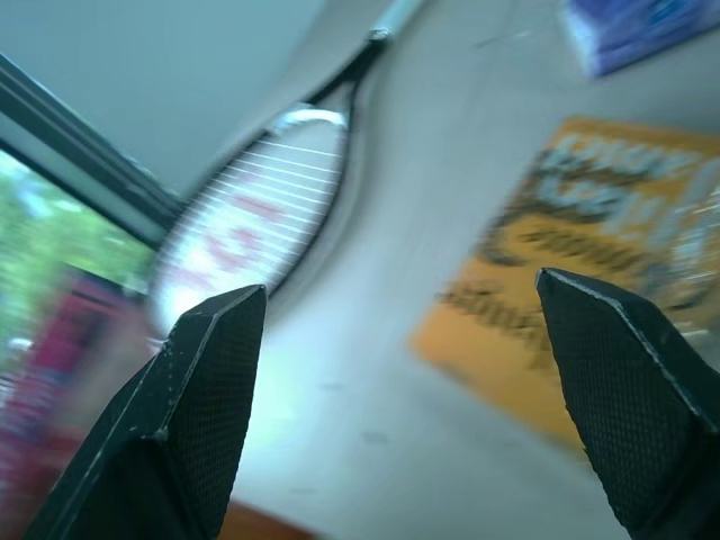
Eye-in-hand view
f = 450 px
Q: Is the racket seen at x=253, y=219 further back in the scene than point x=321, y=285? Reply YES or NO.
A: YES
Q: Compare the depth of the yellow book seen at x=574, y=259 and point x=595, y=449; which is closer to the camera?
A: point x=595, y=449
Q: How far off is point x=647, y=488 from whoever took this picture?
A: approximately 3 inches
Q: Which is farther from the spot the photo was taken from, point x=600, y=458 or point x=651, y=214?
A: point x=651, y=214
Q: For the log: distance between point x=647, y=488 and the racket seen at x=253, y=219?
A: approximately 16 inches
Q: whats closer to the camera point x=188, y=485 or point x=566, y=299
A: point x=188, y=485
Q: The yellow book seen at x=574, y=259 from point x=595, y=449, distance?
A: approximately 8 inches
